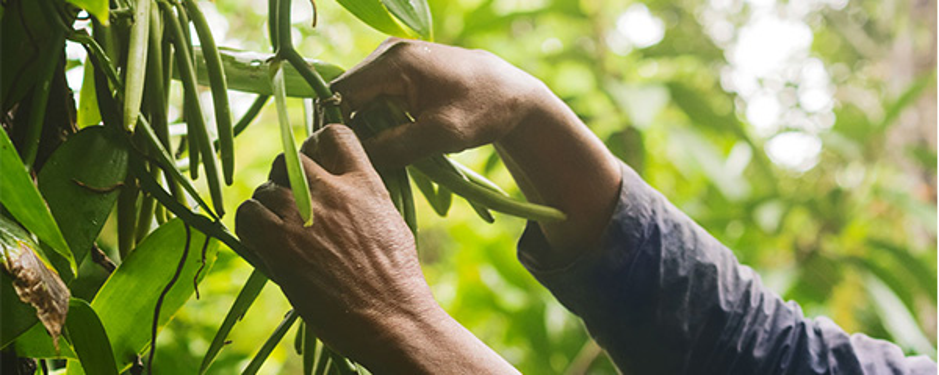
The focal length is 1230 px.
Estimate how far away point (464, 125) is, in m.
0.858
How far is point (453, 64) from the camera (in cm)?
86.1
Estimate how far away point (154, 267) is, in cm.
79.3
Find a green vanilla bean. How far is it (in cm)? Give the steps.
Position in the image: (291, 149)
Endpoints: (274, 61), (309, 225)
Size in pixels = √((309 − 274)² + (225 − 61)²) = 168 px
Physical size ≈ 9.5 cm
Distance = focal length × physical size ÷ size in pixels = 1230 × 9.5 ÷ 168 = 69.6 cm
